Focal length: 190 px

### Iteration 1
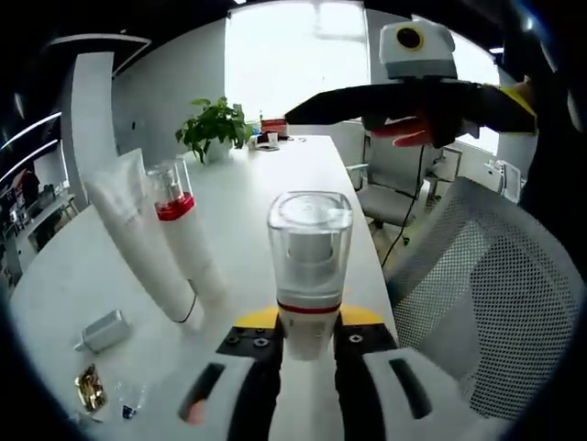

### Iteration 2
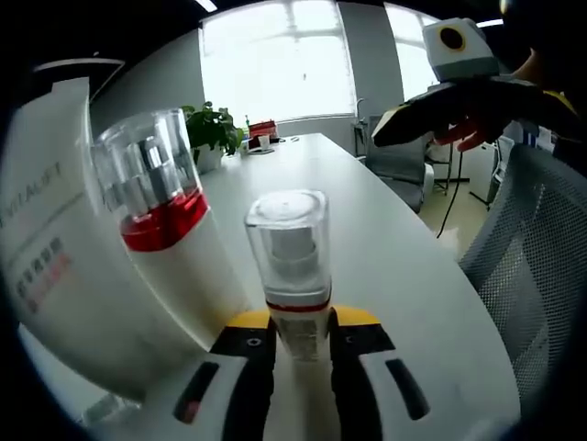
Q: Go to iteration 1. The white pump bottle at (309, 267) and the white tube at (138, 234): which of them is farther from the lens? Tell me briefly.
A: That would be the white tube.
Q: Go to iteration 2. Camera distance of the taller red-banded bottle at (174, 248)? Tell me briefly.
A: It's roughly 6.0 centimetres from the lens.
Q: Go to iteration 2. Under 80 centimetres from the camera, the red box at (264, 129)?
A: no
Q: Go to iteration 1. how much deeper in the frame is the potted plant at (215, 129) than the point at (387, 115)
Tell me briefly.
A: Approximately 60.8 centimetres.
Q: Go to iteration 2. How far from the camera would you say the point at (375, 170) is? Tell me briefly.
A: The point at (375, 170) sits about 141.6 centimetres away.
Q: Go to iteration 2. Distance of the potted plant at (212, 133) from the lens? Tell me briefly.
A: Looks like 68.1 centimetres.
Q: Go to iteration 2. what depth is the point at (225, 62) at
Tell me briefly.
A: About 164.9 centimetres.
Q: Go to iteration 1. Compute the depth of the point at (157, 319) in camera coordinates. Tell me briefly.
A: Estimated at 17.3 centimetres.
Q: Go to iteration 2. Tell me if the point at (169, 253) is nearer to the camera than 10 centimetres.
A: yes
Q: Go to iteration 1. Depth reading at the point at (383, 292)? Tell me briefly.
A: Depth: 21.6 centimetres.
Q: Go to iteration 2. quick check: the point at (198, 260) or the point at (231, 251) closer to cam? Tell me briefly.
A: Pretty sure it's the point at (198, 260).
